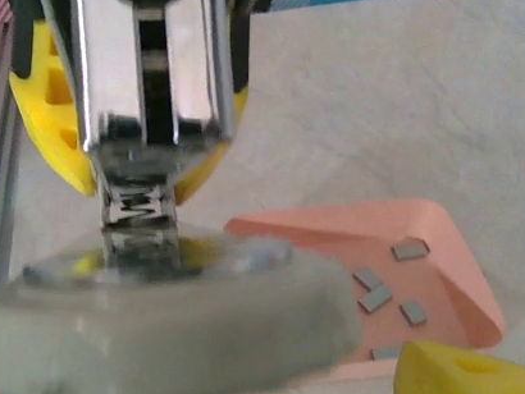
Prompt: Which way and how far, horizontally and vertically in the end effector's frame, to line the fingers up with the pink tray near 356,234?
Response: Right 0.129 m, down 0.157 m.

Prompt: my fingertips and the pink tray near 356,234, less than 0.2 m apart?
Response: No.

